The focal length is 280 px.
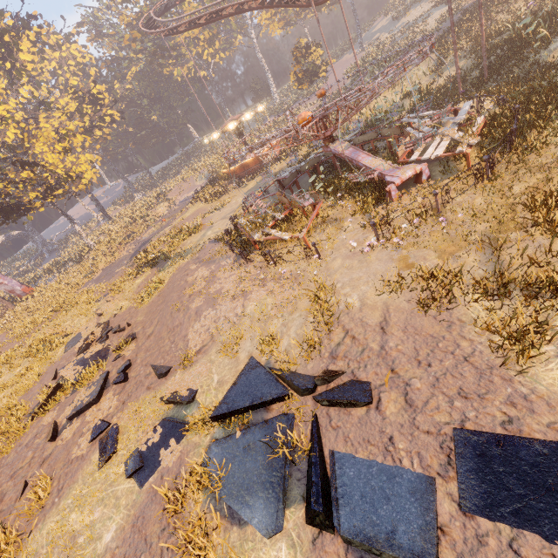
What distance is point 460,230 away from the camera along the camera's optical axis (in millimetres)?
7590

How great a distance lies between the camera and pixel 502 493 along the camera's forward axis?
371cm

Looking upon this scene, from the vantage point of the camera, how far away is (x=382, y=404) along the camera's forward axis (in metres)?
5.37

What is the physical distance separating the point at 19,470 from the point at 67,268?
36.0 meters

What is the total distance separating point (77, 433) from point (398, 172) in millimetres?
14539

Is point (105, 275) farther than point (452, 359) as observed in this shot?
Yes

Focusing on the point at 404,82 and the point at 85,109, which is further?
the point at 85,109

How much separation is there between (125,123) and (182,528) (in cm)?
8491

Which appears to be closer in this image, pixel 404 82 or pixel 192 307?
pixel 192 307

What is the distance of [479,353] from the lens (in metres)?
5.25

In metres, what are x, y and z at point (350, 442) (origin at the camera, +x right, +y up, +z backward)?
(1.30, -2.99, -5.11)

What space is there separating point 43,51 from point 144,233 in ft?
113

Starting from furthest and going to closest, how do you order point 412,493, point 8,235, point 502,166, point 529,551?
1. point 8,235
2. point 502,166
3. point 412,493
4. point 529,551

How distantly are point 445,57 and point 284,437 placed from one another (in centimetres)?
3176

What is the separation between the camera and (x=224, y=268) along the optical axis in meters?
13.2

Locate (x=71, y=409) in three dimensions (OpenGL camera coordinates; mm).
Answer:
(-7721, -4840, -10359)

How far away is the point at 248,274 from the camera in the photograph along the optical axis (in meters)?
11.5

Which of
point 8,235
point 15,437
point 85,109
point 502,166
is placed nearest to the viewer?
point 502,166

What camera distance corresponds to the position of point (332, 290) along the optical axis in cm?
759

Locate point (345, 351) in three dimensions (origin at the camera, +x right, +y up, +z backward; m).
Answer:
(1.57, -1.72, -6.58)

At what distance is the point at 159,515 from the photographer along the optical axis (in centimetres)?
573

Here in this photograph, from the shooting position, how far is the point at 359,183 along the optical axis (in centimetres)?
1265

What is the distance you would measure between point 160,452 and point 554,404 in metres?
7.97
